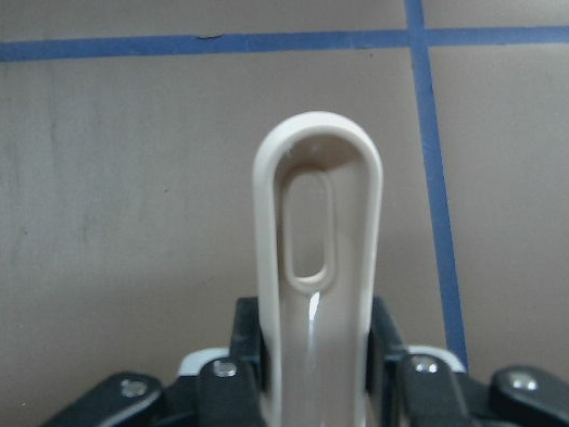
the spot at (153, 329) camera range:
23.9 centimeters
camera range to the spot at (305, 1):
26.3 centimeters
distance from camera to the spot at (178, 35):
25.3 centimeters
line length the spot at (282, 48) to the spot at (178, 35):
5.3 centimeters
